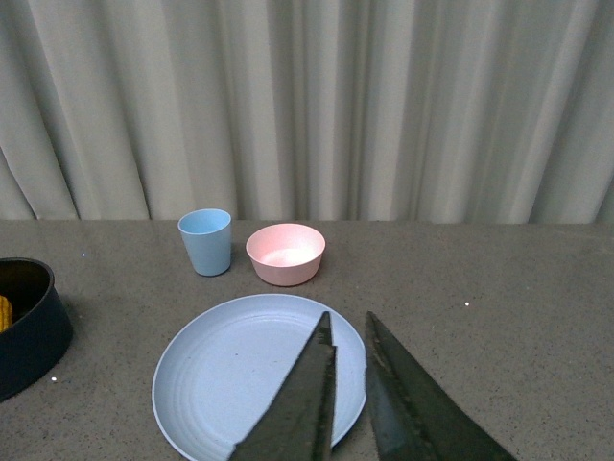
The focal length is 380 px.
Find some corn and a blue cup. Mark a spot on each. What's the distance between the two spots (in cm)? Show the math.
Corn: at (5, 304), depth: about 48.1 cm
Blue cup: at (214, 242), depth: about 54.5 cm
Difference in the image plane: about 26.3 cm
Depth difference = 54.5 - 48.1 = 6.4 cm
Distance = sqrt(difference in the image plane^2 + depth difference^2) = sqrt(26.3^2 + 6.4^2) = 27.1 cm
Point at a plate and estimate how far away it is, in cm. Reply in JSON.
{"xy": [223, 370], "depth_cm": 41.9}
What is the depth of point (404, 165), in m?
0.692
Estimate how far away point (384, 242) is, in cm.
66.8
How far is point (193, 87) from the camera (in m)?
0.609
